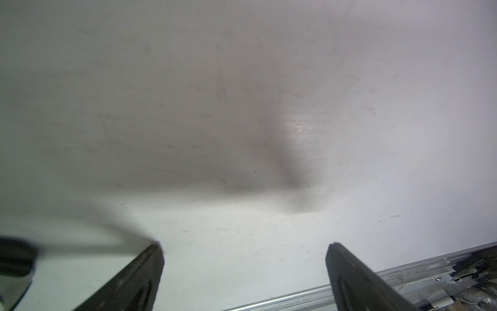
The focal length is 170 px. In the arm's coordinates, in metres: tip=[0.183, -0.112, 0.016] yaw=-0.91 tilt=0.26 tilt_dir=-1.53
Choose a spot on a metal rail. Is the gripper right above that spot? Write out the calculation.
Metal rail: at (319, 296)
Spot straight below the gripper: (242, 232)
Error right in the image ≈ 0.101 m
Error up in the image ≈ -0.178 m
Image right, in the arm's axes = (cos(yaw), sin(yaw)) = (cos(-0.91), sin(-0.91)) = (0.614, -0.790)
Image up, in the arm's axes = (-sin(yaw), cos(yaw)) = (0.790, 0.614)
Move = error right * image right + error up * image up = 0.101 * (0.614, -0.790) + (-0.178) * (0.790, 0.614) = (-0.079, -0.189) m
Target = tip + move = (0.183, -0.112) + (-0.079, -0.189) = (0.104, -0.301) m
Length of the move = sqrt((-0.079)^2 + (-0.189)^2) = 0.205 m
Lined up (within 0.02 m)? 0.205 >= 0.02, so no
